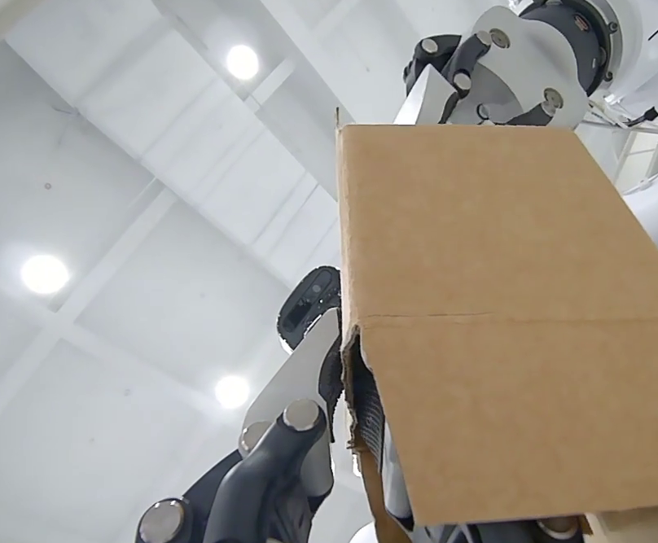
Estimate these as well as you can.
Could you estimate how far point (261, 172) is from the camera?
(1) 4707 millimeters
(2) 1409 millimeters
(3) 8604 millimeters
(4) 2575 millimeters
1
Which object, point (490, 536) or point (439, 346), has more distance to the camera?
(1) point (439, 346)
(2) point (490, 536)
1
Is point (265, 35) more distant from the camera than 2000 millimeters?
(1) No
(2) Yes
2
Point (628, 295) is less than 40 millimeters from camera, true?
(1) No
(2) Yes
1
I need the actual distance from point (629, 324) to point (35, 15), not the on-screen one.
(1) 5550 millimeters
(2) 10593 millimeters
1
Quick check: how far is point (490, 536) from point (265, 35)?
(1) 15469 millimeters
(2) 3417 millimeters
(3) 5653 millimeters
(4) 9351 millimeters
3
